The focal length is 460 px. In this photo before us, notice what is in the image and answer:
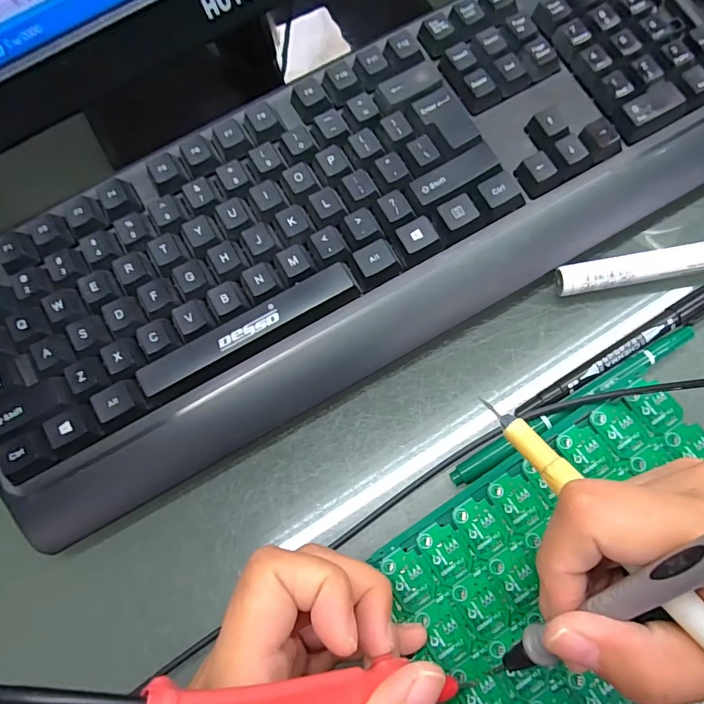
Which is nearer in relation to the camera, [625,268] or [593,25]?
[625,268]

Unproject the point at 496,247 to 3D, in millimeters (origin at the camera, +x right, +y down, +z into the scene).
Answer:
(76, -52, 238)

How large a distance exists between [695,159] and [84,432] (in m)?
0.343

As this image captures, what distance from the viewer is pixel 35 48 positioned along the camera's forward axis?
245 mm

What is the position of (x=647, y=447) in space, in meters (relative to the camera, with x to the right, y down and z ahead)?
(0.133, 0.043, 0.187)

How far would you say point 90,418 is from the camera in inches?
9.00

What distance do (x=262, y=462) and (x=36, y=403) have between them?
0.108m

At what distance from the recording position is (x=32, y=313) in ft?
0.820

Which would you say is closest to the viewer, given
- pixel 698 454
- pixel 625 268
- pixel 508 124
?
pixel 698 454

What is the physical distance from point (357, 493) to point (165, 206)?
0.175 m

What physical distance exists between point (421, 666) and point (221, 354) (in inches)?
6.34

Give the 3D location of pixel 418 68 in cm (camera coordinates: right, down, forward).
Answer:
(3.9, -14.9, 26.6)

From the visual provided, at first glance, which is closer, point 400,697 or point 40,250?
point 400,697

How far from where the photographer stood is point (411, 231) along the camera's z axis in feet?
0.772

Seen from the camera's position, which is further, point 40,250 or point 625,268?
point 40,250

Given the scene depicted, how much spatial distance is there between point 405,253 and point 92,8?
174 mm

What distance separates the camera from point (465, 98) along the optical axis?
0.848ft

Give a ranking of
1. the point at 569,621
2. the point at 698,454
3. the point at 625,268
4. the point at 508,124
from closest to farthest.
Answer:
the point at 569,621, the point at 698,454, the point at 625,268, the point at 508,124

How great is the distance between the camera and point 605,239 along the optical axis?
0.800ft

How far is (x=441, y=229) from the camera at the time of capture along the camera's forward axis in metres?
0.238

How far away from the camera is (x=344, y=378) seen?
23.5cm

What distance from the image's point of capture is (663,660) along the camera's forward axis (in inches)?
4.10

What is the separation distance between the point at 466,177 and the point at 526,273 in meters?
0.057
